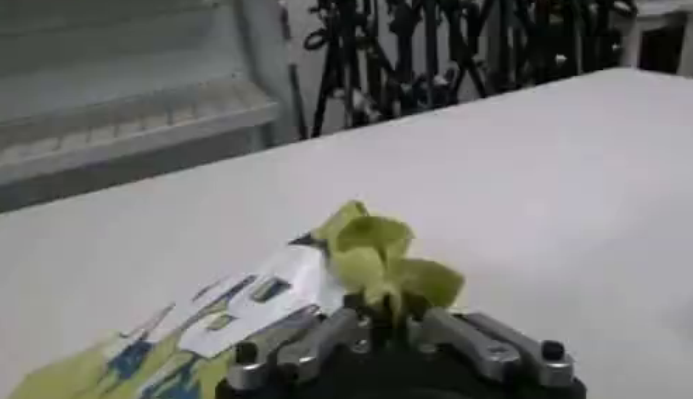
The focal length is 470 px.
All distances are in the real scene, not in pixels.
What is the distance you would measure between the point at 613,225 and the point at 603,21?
4.234 feet

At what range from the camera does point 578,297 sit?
11.86 inches

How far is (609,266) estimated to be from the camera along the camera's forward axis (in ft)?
1.064

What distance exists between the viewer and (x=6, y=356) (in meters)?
0.321

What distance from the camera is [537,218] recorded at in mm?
393

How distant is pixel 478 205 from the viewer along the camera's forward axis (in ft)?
1.392

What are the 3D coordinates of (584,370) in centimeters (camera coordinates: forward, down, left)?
(25.0, 9.3, -12.9)

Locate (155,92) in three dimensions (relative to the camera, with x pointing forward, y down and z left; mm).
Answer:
(1282, -297, 527)

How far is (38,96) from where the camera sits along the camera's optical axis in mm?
1187

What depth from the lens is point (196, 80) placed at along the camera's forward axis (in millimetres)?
1314

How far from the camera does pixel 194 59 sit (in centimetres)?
128.9

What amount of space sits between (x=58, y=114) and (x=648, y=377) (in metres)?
1.349

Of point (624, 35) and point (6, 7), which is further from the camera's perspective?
point (624, 35)

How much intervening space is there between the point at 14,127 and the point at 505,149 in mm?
1169

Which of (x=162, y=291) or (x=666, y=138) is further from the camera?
(x=666, y=138)

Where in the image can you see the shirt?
[377,263]

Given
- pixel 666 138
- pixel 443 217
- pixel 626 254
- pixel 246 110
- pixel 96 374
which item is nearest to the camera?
pixel 96 374

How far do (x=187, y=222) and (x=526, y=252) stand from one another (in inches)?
12.38
